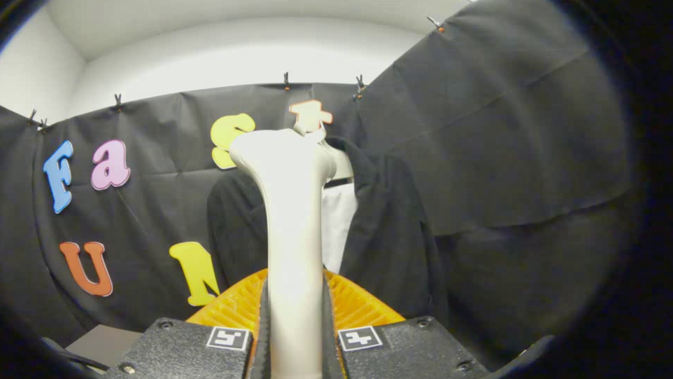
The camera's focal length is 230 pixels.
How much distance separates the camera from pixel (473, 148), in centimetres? Roughly 57.5 centimetres.
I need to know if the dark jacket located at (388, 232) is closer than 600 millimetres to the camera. Yes.
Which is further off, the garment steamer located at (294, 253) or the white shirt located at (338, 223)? The white shirt lies farther out.
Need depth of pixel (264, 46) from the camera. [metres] 1.182 metres.
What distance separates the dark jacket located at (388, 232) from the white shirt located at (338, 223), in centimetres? About 9.3 centimetres, straight-line.
